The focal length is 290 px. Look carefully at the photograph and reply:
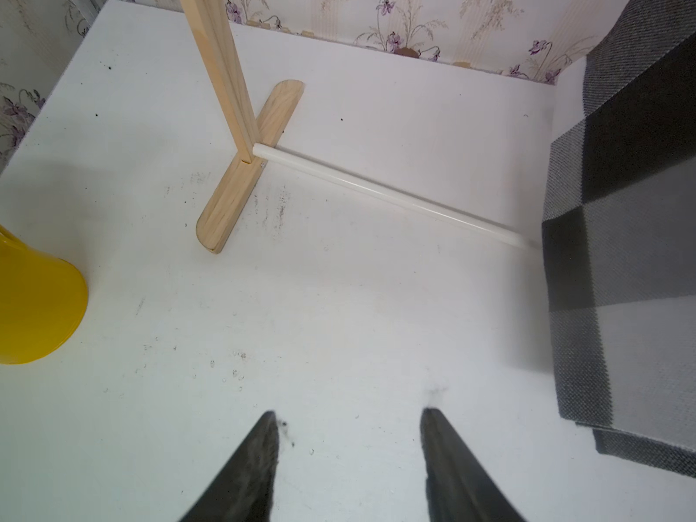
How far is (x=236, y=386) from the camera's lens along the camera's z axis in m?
0.264

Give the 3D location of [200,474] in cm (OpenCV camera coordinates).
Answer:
(-12.1, 16.4, 24.3)

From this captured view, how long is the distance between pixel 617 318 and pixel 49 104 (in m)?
0.579

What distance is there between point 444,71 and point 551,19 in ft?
0.464

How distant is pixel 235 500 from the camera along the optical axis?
0.063 meters

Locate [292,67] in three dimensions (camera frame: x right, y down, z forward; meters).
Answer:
(-0.073, -0.241, 0.389)

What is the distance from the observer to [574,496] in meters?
0.247

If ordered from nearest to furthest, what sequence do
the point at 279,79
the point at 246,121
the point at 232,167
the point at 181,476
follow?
the point at 181,476
the point at 246,121
the point at 232,167
the point at 279,79

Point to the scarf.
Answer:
(664, 226)

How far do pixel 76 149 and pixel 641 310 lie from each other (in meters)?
0.520

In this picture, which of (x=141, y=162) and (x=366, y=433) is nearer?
(x=366, y=433)

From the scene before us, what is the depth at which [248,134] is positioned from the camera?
0.298 metres

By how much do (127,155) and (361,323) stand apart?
1.030 feet

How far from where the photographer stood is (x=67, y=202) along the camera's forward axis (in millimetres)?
312

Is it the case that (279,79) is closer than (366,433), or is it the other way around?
(366,433)

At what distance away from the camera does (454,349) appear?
0.280 metres

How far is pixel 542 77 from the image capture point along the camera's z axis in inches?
17.03

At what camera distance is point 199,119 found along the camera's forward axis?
0.353m
